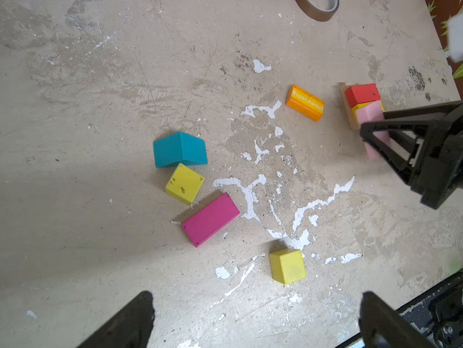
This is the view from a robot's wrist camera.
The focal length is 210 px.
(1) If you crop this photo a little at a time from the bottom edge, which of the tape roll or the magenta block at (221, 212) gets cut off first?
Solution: The magenta block
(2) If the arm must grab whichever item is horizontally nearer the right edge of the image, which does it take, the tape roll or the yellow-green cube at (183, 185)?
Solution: The tape roll
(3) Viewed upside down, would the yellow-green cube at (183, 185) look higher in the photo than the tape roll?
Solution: Yes
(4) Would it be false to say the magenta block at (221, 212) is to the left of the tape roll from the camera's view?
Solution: No
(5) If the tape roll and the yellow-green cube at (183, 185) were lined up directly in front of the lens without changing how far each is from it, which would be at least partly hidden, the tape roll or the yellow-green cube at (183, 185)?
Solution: The tape roll
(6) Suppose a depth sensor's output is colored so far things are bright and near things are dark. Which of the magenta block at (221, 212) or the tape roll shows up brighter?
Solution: The tape roll
